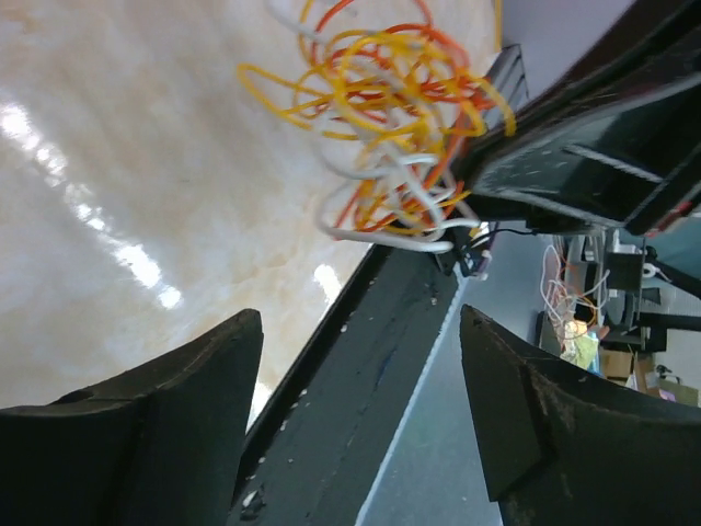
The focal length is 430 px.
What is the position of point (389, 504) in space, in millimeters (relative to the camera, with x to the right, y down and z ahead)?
(28, 201, 354)

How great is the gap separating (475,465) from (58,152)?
505mm

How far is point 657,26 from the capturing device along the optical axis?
14.3cm

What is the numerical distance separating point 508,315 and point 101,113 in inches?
21.79

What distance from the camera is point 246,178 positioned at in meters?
0.233

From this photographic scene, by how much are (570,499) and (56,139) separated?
193 mm

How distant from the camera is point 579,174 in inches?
6.44

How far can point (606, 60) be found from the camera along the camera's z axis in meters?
0.146

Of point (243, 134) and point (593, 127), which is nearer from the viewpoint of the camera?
point (593, 127)

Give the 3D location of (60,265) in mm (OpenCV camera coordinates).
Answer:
(-113, 1, 162)

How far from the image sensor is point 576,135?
0.478 feet

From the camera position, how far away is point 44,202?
6.18 inches

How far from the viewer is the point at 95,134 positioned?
0.171 metres

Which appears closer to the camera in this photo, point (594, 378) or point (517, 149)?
point (594, 378)

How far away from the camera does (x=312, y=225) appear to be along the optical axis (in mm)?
277

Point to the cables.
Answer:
[383,110]

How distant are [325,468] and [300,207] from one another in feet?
0.571
